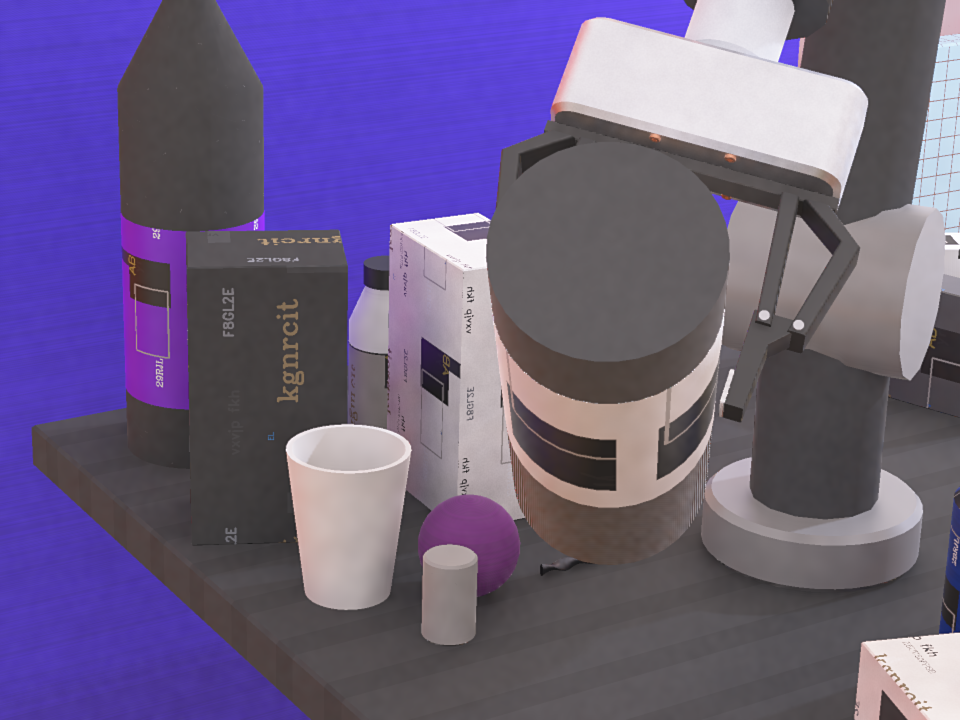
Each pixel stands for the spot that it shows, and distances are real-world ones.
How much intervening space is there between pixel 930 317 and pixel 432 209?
1.801ft

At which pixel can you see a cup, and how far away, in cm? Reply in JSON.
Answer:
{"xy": [348, 511], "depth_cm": 121.7}

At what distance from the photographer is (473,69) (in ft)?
5.660

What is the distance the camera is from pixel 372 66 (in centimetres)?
167.7

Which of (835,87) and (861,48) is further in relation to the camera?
(861,48)

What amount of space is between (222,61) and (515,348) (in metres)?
0.568

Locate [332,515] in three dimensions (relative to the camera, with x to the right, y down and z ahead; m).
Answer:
(-0.079, 0.083, 1.219)

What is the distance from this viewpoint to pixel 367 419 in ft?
4.677

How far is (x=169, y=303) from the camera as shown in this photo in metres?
1.383

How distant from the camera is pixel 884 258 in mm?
1224

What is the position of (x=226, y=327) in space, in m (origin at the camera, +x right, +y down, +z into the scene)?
(-0.141, -0.018, 1.272)

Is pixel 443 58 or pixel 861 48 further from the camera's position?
pixel 443 58

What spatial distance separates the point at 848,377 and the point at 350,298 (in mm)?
560

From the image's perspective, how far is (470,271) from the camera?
1.288 metres

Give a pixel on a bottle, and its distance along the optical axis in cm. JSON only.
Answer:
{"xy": [608, 345], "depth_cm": 80.6}

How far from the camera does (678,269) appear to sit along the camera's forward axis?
81.6 centimetres

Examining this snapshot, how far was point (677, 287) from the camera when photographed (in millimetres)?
813

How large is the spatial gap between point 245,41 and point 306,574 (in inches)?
19.88

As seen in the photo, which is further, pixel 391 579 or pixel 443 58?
pixel 443 58
